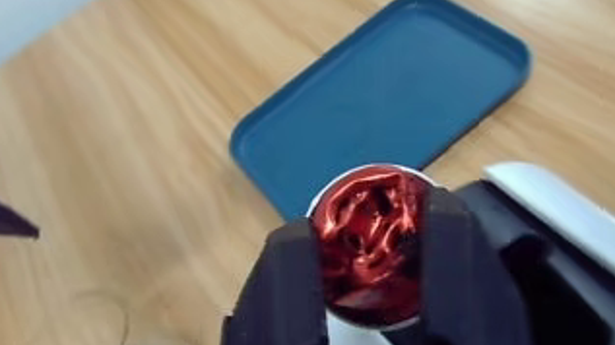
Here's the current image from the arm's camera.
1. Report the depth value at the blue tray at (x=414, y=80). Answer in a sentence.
The camera is separated from the blue tray at (x=414, y=80) by 50 cm.
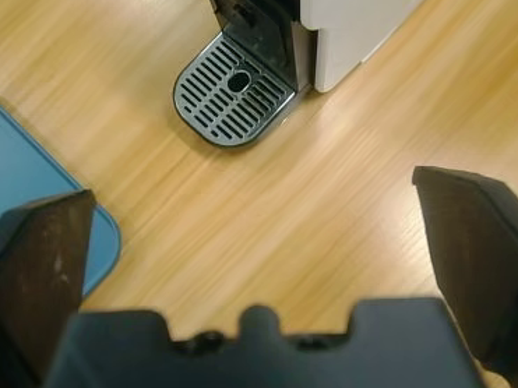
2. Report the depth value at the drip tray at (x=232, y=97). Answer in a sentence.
The camera is separated from the drip tray at (x=232, y=97) by 32 cm.
